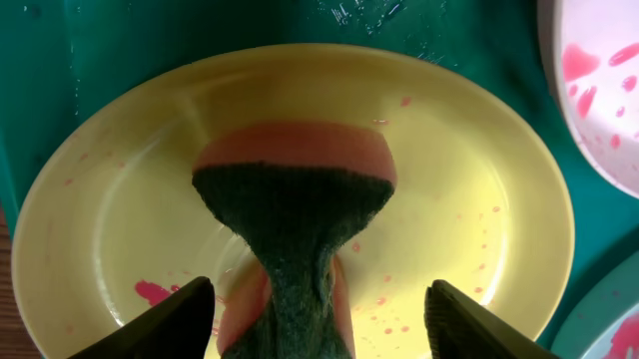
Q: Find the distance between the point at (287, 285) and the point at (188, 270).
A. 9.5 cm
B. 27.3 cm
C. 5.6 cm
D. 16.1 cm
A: C. 5.6 cm
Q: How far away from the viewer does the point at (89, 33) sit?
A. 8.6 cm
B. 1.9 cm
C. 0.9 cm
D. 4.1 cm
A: A. 8.6 cm
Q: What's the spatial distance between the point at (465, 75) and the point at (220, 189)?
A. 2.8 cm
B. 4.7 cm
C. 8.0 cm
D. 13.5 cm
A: C. 8.0 cm
